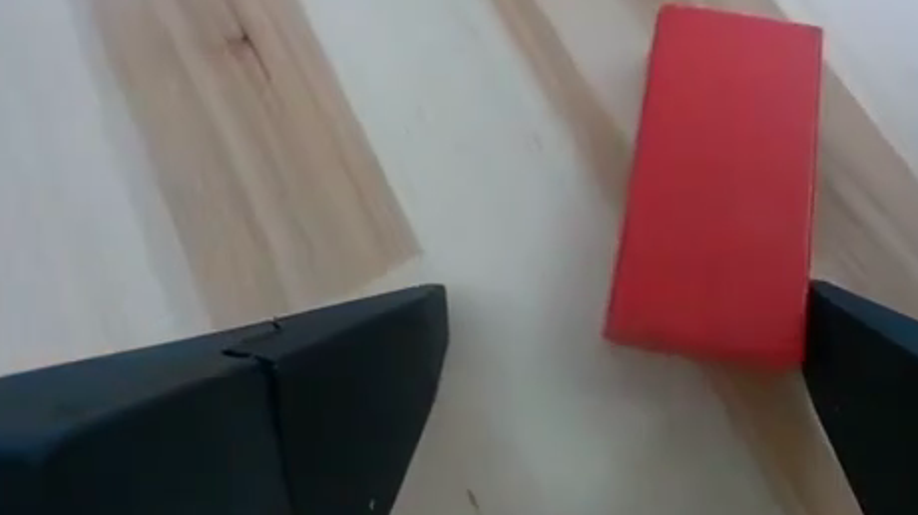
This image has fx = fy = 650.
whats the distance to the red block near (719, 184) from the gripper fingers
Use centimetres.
3
